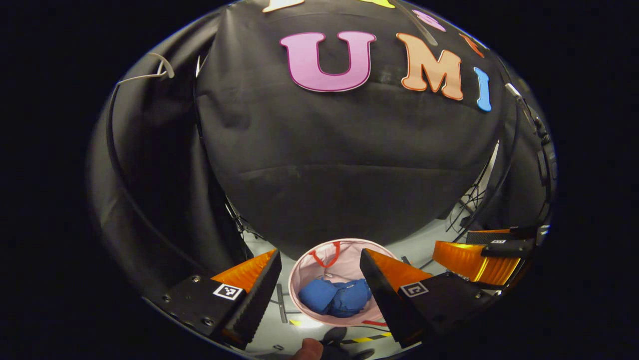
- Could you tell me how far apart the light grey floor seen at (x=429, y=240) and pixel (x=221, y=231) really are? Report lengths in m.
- Measured point to point, the light grey floor seen at (x=429, y=240) and pixel (x=221, y=231) are 1.150 metres apart.
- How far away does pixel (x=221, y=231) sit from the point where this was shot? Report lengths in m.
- From the viewpoint of this photo, pixel (x=221, y=231) is 0.613 metres away.
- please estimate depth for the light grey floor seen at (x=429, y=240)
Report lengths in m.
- The distance between the lens and the light grey floor seen at (x=429, y=240) is 0.751 metres.
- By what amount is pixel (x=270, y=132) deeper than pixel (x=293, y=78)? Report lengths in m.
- The distance from the camera to pixel (x=270, y=132) exceeds that to pixel (x=293, y=78) by 0.099 metres.
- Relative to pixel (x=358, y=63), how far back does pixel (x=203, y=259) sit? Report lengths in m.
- Relative to the camera, pixel (x=203, y=259) is deeper than pixel (x=358, y=63) by 0.168 metres.
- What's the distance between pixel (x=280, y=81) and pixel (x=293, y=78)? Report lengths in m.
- As the crow flies, pixel (x=280, y=81) to pixel (x=293, y=78) is 0.041 metres.
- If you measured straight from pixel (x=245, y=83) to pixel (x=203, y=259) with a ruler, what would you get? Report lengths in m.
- The distance from pixel (x=245, y=83) to pixel (x=203, y=259) is 0.800 metres.
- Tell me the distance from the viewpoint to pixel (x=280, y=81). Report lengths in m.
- The range from the camera to pixel (x=280, y=81) is 0.367 metres.
